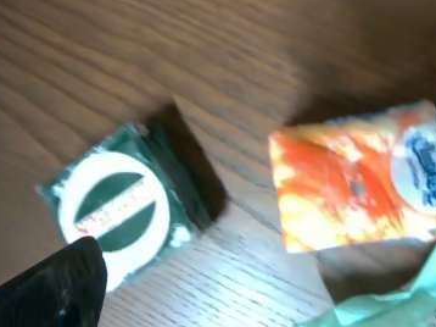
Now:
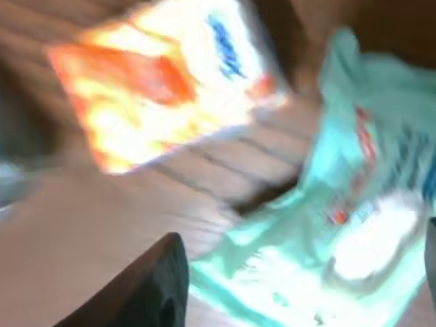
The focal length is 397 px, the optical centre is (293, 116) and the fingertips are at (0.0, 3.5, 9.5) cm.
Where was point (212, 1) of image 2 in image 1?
[423, 134]
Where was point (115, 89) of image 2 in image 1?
[322, 186]
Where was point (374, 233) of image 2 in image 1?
out of view
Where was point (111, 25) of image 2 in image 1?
[329, 130]
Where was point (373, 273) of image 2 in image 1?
out of view
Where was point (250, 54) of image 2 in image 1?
out of view
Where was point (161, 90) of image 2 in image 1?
[364, 196]
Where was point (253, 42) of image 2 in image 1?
out of view
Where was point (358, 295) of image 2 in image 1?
out of view
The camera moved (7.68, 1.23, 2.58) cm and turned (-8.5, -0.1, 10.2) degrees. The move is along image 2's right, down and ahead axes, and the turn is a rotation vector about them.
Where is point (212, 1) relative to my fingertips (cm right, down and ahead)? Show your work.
In image 1: (423, 134)
Lens distortion: small
With the camera's turn undone = (423, 134) rotated by (8.5, 0.1, -10.2) degrees = (421, 52)
Parallax in x = 421 − 212 = 209 px
Pixels from centre = 421 − 293 = 128 px
Depth = (focal length × move right − pixels from centre × move ahead) ÷ parallax = (397 × 7.68 − 128 × 2.58) ÷ 209 = (3048.96 − 330.24) ÷ 209 = 2718.72 ÷ 209 = 13.0 cm
Right of the camera = (x − centre x) × depth ÷ focal length = (212 − 293) × 13.0 ÷ 397 = -2.7 cm
Down from the camera = (y − centre y) × depth ÷ focal length = (1 − 116) × 13.0 ÷ 397 = -3.8 cm
From the fingertips = (right, down, depth) − fingertips = (-2.7, -3.8, 13.0) − (0.0, 3.5, 9.5) = (-2.7, -7.3, 3.5) cm
Between the fingers? no
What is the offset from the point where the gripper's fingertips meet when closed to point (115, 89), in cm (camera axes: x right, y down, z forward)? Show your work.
In image 1: (322, 186)
Lens distortion: small
With the camera's turn undone = (322, 186) rotated by (8.5, 0.1, -10.2) degrees = (329, 121)
Parallax in x = 329 − 115 = 214 px
Pixels from centre = 329 − 293 = 36 px
Depth = (focal length × move right − pixels from centre × move ahead) ÷ parallax = (397 × 7.68 − 36 × 2.58) ÷ 214 = (3048.96 − 92.88) ÷ 214 = 2956.08 ÷ 214 = 13.8 cm
Right of the camera = (x − centre x) × depth ÷ focal length = (115 − 293) × 13.8 ÷ 397 = -6.2 cm
Down from the camera = (y − centre y) × depth ÷ focal length = (89 − 116) × 13.8 ÷ 397 = -0.9 cm
From the fingertips = (right, down, depth) − fingertips = (-6.2, -0.9, 13.8) − (0.0, 3.5, 9.5) = (-6.2, -4.4, 4.3) cm
Between the fingers? no
